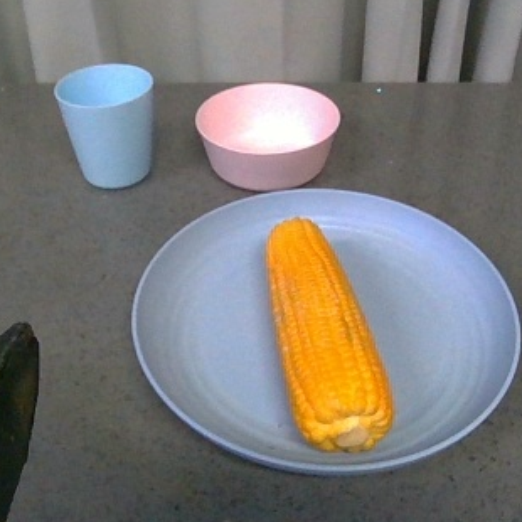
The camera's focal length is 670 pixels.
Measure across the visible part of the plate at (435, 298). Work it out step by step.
Actual size ≈ 21.4 cm
Opposite edges: (133, 331), (519, 331)
Apparent size = 519 − 133 = 386 px
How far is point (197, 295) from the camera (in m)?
0.424
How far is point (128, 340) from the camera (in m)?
0.408
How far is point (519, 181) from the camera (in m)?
0.549
